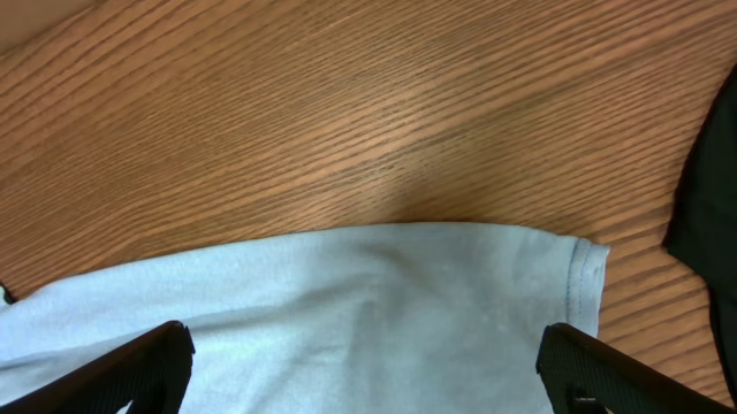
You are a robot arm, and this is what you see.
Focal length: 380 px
the fabric at (x=382, y=317) distance along gripper axis (cm) = 10.5
the fabric at (x=382, y=317) horizontal side vs hand = right
